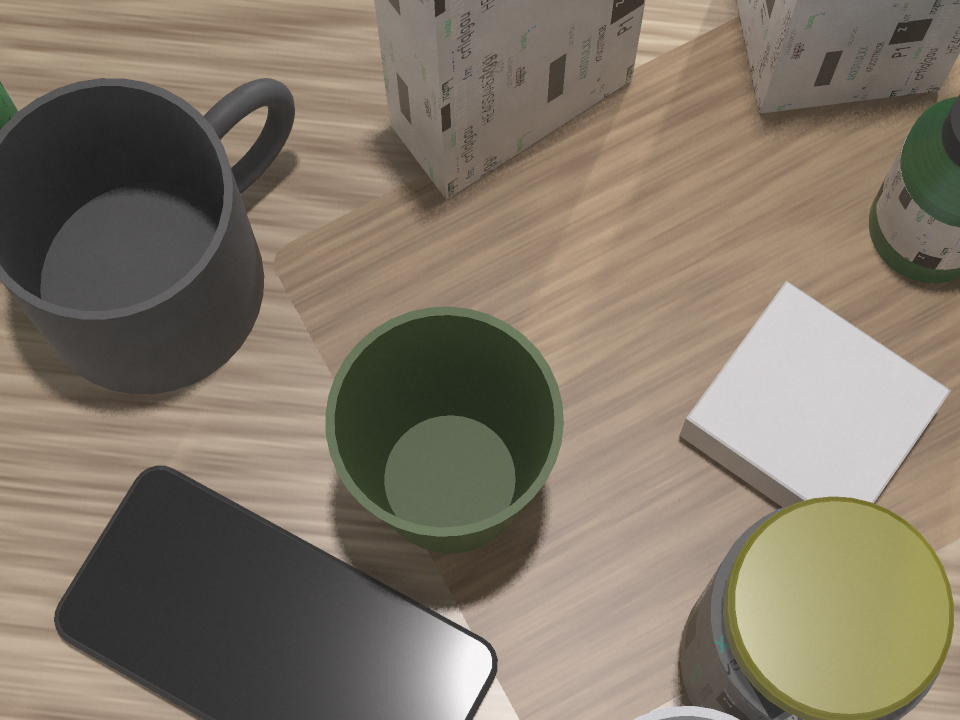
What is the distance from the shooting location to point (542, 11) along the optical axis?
1.980 feet

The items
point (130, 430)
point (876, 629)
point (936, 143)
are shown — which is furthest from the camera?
point (130, 430)

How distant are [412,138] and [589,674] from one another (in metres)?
0.21

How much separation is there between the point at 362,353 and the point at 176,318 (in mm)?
69

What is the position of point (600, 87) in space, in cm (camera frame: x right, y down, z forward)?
(4.7, -10.6, 69.8)

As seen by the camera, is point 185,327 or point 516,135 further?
point 516,135

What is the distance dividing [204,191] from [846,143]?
0.25 meters

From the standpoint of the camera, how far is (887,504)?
26.05 inches

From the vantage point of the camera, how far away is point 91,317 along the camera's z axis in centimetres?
59.3

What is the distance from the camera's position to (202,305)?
61.9 cm

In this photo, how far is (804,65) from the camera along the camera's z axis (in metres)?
0.67

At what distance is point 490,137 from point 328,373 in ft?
0.35

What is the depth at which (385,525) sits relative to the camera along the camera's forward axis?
2.168 ft

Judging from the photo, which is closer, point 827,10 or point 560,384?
point 827,10

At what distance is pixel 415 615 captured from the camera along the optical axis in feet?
2.11

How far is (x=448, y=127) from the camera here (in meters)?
0.64

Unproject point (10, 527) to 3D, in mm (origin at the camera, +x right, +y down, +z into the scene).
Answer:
(-173, 62, 661)

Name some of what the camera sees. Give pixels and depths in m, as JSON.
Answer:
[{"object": "jar", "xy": [820, 617], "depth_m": 0.530}, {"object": "mug", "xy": [136, 227], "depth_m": 0.692}]
